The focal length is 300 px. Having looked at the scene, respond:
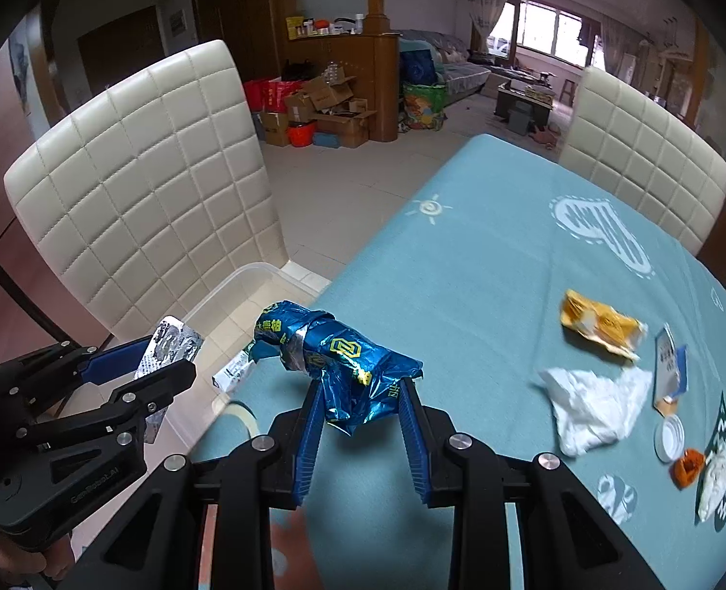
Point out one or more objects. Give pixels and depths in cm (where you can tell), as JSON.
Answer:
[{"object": "orange scrap", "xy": [688, 466]}, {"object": "crumpled blue foil wrapper", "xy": [332, 360], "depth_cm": 11.5}, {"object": "white crumpled tissue", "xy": [593, 409], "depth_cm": 13.4}, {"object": "white bottle cap", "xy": [669, 435]}, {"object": "white wad", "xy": [719, 476]}, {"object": "small blue-and-white packet", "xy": [671, 370]}]

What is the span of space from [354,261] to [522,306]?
0.469ft

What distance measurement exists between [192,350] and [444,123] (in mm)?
2896

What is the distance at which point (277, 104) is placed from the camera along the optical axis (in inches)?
72.29

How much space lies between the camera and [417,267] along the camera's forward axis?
0.236m

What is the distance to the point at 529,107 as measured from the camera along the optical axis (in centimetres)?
214.7

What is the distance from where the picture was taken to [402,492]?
0.449ft

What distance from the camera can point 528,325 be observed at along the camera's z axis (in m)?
0.200

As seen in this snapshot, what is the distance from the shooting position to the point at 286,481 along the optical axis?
6.2cm

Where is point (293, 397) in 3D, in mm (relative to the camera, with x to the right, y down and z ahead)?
(-43, 64, 174)

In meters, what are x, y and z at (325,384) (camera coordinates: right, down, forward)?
(-0.014, 0.035, 0.112)

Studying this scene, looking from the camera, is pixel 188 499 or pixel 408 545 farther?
pixel 408 545

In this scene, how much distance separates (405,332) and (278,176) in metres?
1.867

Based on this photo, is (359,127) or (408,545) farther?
(359,127)

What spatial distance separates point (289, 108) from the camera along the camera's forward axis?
1851mm

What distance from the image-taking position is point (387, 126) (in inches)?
77.70

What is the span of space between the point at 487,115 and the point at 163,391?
11.671ft

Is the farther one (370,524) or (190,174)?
(190,174)
